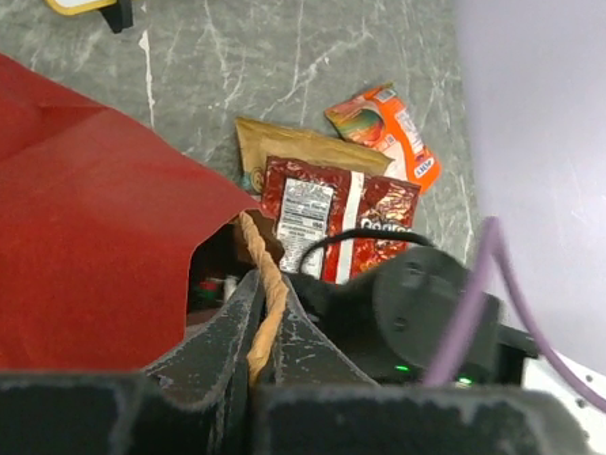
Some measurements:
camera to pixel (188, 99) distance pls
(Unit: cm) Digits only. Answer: 54.7
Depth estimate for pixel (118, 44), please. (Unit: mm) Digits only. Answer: 501
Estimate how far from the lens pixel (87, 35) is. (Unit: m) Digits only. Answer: 0.481
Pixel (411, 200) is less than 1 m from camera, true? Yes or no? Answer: yes
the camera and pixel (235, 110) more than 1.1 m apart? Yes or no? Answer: no
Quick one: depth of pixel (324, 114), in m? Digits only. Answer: 0.685
